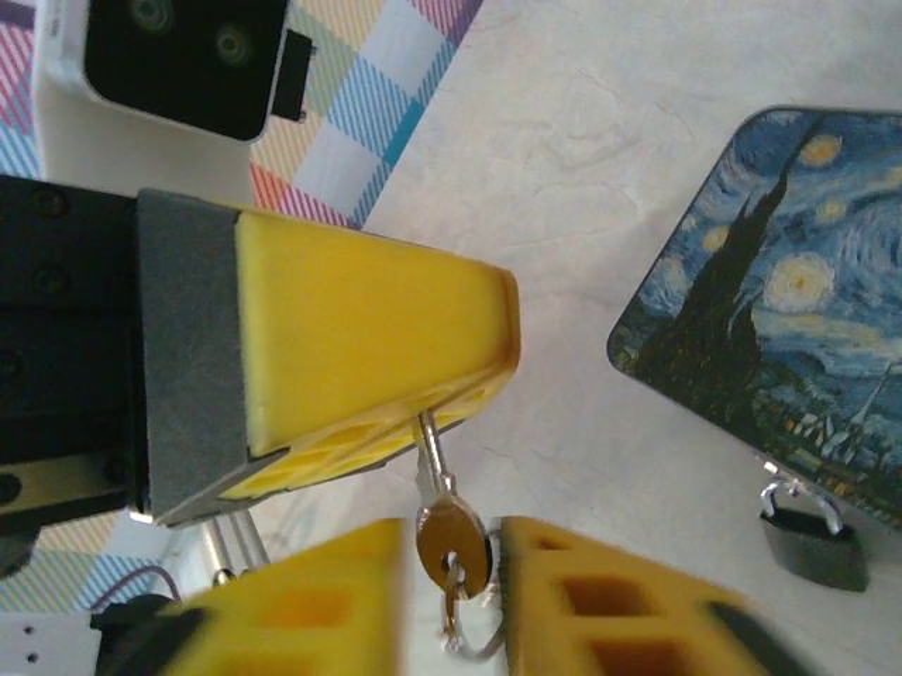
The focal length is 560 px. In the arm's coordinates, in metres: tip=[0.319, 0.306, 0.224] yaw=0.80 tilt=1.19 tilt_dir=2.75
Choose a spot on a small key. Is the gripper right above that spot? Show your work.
Small key: pixel (453, 534)
Where the gripper would land: (453, 548)
Offset right in the image ≈ 0.006 m
Offset up in the image ≈ 0.000 m
Image right, in the arm's axes = (cos(yaw), sin(yaw)) = (cos(0.80), sin(0.80)) = (0.697, 0.717)
Image up, in the arm's axes = (-sin(yaw), cos(yaw)) = (-0.717, 0.697)
Move = offset right × image right + offset up × image up = 0.006 × (0.697, 0.717) + 0.000 × (-0.717, 0.697) = (0.004, 0.004) m
New position = tip + move = (0.319, 0.306) + (0.004, 0.004) = (0.323, 0.310) m
Length of the move = √(0.004² + 0.004²) = 0.006 m
Lined up (within 0.02 m)? 0.006 < 0.02, so yes
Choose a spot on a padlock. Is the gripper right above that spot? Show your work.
Padlock: pixel (815, 548)
Where the gripper would land: (453, 548)
Offset right in the image ≈ 0.016 m
Offset up in the image ≈ 0.025 m
Image right, in the arm's axes = (cos(yaw), sin(yaw)) = (cos(0.80), sin(0.80)) = (0.697, 0.717)
Image up, in the arm's axes = (-sin(yaw), cos(yaw)) = (-0.717, 0.697)
Move = offset right × image right + offset up × image up = 0.016 × (0.697, 0.717) + 0.025 × (-0.717, 0.697) = (-0.007, 0.029) m
New position = tip + move = (0.319, 0.306) + (-0.007, 0.029) = (0.312, 0.335) m
Length of the move = √((-0.007)² + 0.029²) = 0.030 m
Lined up (within 0.02 m)? 0.030 ≥ 0.02, so no
